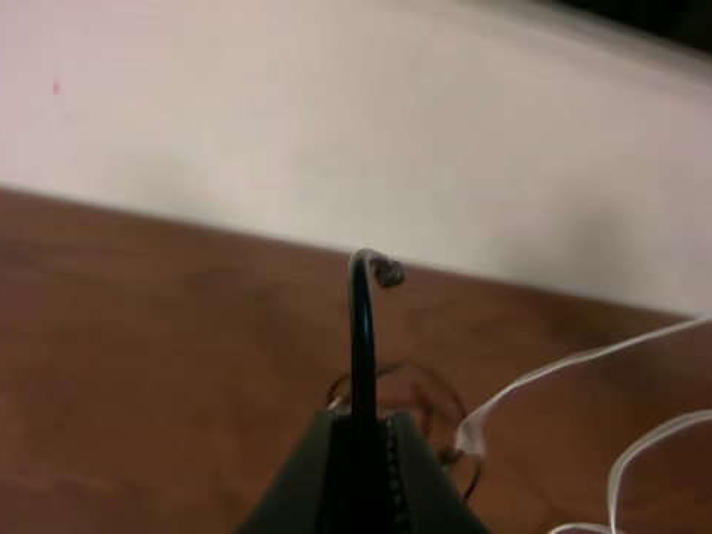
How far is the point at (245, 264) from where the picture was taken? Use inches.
It's roughly 25.6 in from the lens.

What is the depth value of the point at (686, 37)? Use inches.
Roughly 21.5 in.

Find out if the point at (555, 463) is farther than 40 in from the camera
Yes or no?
No.

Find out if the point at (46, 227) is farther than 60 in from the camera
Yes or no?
No.

